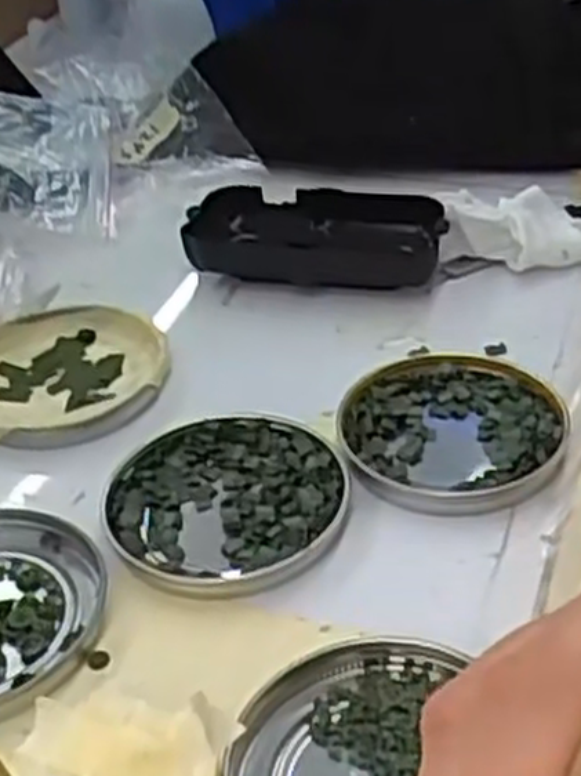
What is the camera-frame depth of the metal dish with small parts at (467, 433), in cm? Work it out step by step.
Edge pixels: (335, 429), (570, 429)
Physical span parallel to the image plane ≈ 8.3 cm
Span in the image = 570 - 335 = 235 px
Focal length ≈ 1090 px
Distance = focal length * physical span / span in the image = 1090 * 8.3 / 235 = 38.5 cm
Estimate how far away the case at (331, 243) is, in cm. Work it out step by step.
Edge pixels: (179, 230), (440, 245)
Physical span parallel to the image plane ≈ 11.5 cm
Span in the image = sqrt((440 - 179)^2 + (245 - 230)^2) = 261 px
Distance = focal length * physical span / span in the image = 1090 * 11.5 / 261 = 48.0 cm
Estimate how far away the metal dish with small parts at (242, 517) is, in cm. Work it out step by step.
Edge pixels: (102, 502), (350, 502)
Physical span parallel to the image plane ≈ 8.2 cm
Span in the image = 350 - 102 = 248 px
Distance = focal length * physical span / span in the image = 1090 * 8.2 / 248 = 36.0 cm
